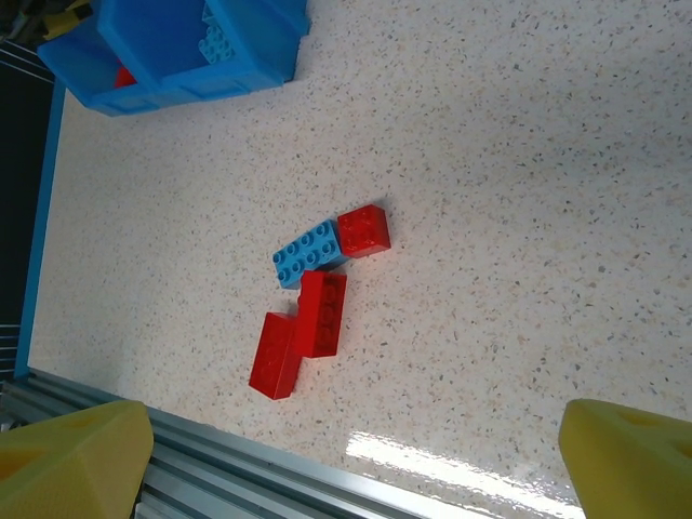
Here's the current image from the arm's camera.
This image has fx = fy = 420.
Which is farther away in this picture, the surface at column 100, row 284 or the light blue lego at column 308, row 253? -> The surface at column 100, row 284 lies farther out.
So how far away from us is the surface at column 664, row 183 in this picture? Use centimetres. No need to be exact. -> About 23 cm from the camera.
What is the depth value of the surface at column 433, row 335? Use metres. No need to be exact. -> The depth is 0.29 m.
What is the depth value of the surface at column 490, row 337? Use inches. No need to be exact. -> About 11 in.
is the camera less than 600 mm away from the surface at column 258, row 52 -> Yes
